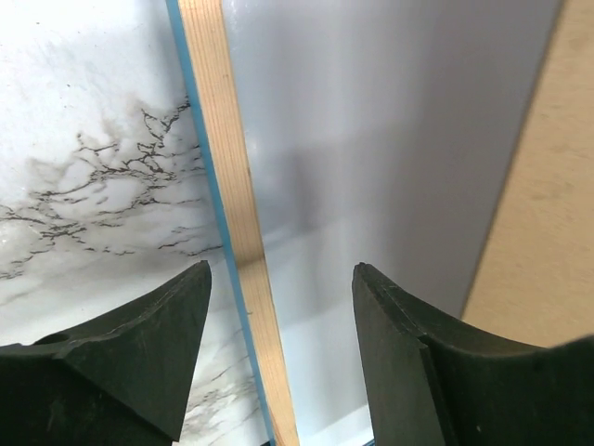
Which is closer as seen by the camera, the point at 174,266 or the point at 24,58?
the point at 24,58

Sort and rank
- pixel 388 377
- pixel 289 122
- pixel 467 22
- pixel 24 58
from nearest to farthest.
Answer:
pixel 388 377 < pixel 24 58 < pixel 289 122 < pixel 467 22

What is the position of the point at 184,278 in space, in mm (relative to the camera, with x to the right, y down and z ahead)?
(-38, 17, 121)

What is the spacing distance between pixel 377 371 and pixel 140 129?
12.3 centimetres

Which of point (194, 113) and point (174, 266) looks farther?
point (174, 266)

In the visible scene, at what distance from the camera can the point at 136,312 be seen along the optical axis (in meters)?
0.092

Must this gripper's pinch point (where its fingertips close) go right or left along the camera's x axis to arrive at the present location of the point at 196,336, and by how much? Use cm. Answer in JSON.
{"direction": "left", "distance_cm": 3.0}

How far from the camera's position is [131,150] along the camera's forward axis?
143 mm

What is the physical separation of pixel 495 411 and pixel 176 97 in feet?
0.468

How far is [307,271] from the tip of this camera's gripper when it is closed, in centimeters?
5.5

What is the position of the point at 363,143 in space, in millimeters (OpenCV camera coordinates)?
(33, -43, 189)

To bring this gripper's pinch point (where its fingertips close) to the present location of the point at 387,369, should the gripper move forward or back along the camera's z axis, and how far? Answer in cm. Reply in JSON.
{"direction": "back", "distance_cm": 5.1}

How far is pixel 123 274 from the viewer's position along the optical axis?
160 millimetres

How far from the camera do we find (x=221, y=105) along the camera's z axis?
141 millimetres

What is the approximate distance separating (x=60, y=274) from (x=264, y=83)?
0.116 meters

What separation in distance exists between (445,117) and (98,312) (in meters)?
0.206

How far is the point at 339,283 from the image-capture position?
0.713ft

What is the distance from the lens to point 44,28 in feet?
0.388

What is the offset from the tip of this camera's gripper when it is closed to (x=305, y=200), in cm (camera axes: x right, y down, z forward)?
(1.0, -3.2, 3.5)

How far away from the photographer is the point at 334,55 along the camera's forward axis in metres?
0.163

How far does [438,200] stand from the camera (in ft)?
0.758

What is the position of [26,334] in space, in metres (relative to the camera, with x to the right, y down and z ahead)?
(-0.114, 0.045, 0.151)

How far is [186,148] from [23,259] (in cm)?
7.6

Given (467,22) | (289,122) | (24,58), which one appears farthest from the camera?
(467,22)

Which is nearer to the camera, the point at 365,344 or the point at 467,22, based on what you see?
the point at 365,344

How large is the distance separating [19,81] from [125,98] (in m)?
0.032

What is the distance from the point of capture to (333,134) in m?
0.178
